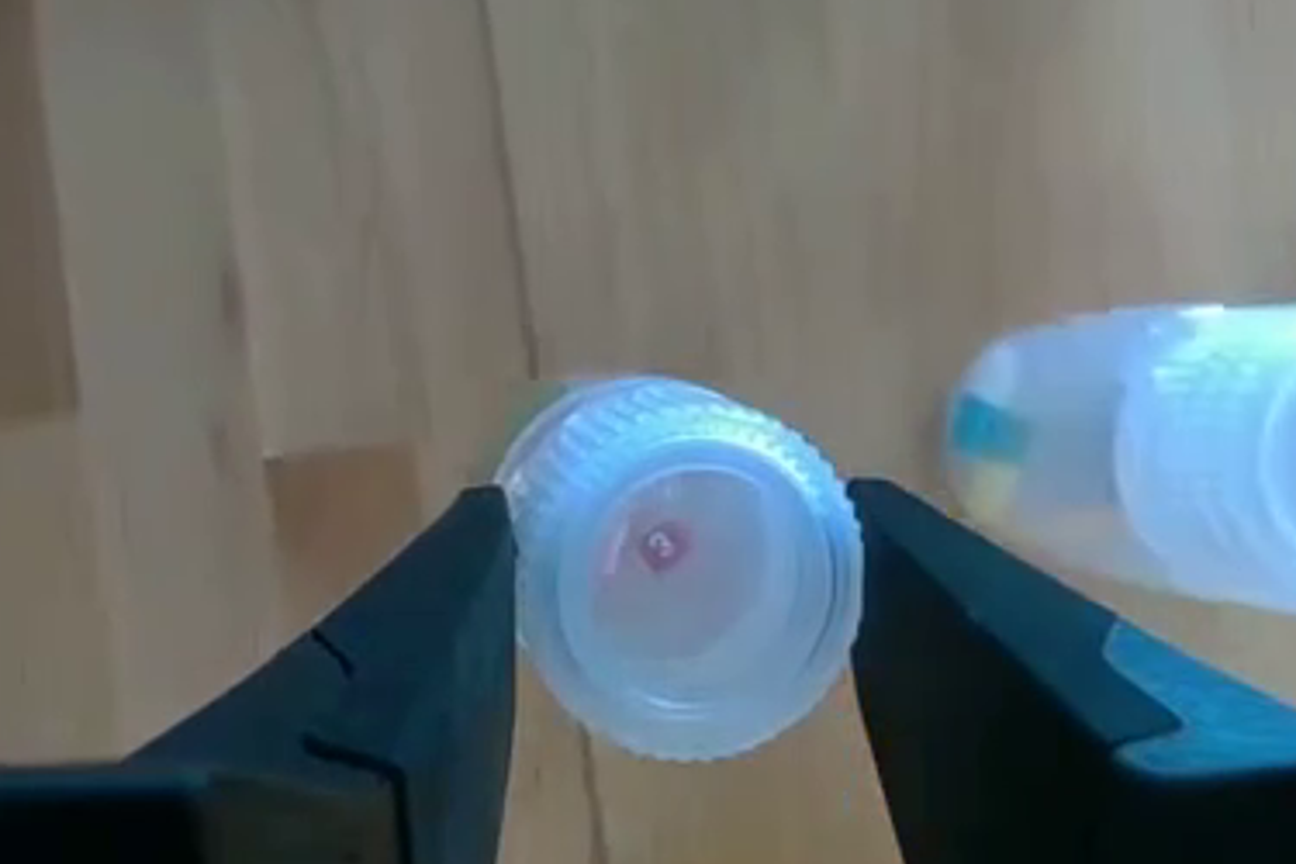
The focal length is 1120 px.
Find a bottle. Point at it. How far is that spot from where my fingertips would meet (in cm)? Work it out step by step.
Where the fingertips would meet: at (692, 533), depth ~ 10.9 cm
Bottle: at (1245, 457), depth ~ 10.7 cm
Forward = object depth - fingertip depth = 10.7 - 10.9 = -0.2 cm
Right of the fingertips ~ 5.3 cm
Down from the fingertips ~ -0.7 cm
Distance = sqrt(forward**2 + right**2 + down**2) = sqrt((-0.2)**2 + 5.3**2 + (-0.7)**2) = 5.3 cm
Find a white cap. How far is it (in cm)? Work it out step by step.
Location: (686, 527)
Opposite edges: (662, 381), (712, 754)
Size in pixels = sqrt((712 - 662)**2 + (754 - 381)**2) = 376 px
Actual size ~ 3.5 cm
Depth = focal length * actual size / size in pixels = 1120 * 3.5 / 376 = 10.4 cm
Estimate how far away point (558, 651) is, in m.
0.102
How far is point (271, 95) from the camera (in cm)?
29.7
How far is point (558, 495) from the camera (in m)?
0.103
